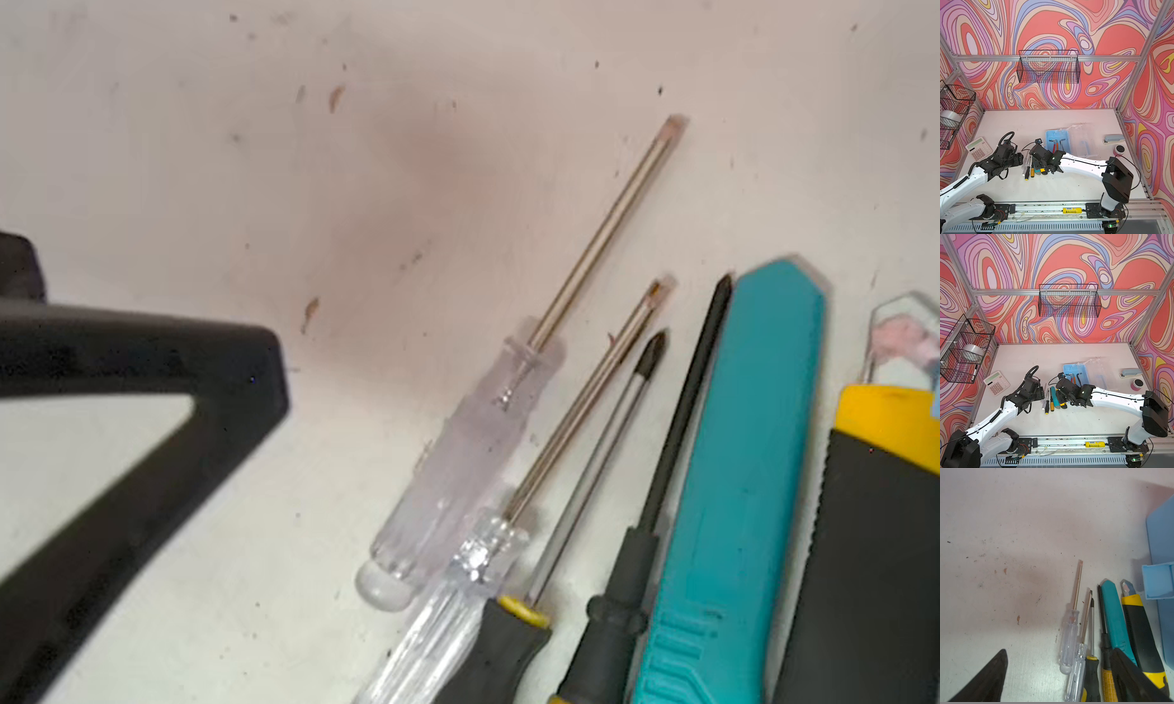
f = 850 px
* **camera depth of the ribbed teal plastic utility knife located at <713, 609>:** 18.7 cm
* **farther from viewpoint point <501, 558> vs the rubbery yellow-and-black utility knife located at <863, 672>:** point <501, 558>
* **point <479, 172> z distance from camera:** 26.0 cm
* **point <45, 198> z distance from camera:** 33.1 cm
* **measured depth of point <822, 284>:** 20.7 cm
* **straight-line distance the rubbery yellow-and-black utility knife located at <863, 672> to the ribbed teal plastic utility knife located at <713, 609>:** 3.6 cm
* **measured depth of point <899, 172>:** 20.4 cm
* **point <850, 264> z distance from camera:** 20.5 cm
